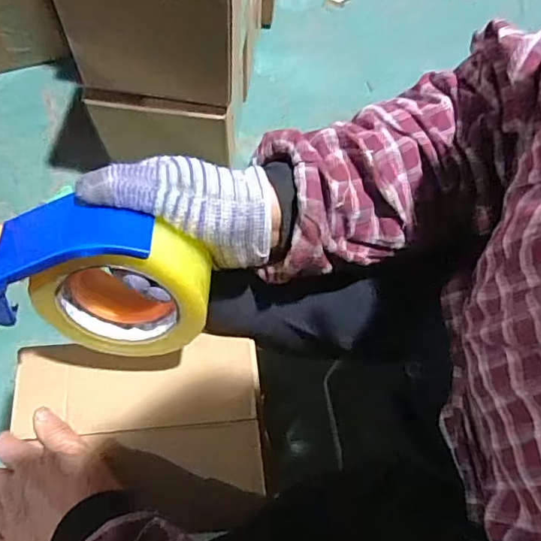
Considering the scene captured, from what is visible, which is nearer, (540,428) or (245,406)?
(540,428)

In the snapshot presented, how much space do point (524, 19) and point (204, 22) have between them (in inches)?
28.48

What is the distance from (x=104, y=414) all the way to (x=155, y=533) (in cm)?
12.2

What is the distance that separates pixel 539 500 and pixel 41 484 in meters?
0.30

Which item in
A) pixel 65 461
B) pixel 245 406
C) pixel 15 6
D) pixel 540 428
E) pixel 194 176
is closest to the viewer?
pixel 540 428

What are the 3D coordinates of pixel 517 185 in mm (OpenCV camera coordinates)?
(139, -47, 315)

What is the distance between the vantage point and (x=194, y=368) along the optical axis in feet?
1.33

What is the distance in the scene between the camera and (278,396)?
2.348ft

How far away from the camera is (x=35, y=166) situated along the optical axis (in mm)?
837

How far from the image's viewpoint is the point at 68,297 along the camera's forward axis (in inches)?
13.34

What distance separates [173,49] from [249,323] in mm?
384

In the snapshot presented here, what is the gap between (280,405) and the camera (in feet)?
2.33

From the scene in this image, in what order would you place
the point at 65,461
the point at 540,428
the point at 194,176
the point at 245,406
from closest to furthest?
the point at 540,428, the point at 194,176, the point at 65,461, the point at 245,406

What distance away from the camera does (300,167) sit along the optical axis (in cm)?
32.4

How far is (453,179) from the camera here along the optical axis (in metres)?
0.37

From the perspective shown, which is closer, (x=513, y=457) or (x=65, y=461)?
(x=513, y=457)

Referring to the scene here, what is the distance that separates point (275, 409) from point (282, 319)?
1.102ft

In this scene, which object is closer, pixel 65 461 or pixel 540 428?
pixel 540 428

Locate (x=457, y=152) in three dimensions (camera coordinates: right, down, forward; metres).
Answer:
(0.121, -0.076, 0.361)

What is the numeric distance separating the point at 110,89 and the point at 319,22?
17.95 inches

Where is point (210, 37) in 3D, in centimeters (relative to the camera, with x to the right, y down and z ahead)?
(-7.2, -26.0, 59.6)

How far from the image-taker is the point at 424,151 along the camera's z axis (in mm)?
360

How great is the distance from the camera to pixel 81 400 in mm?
391
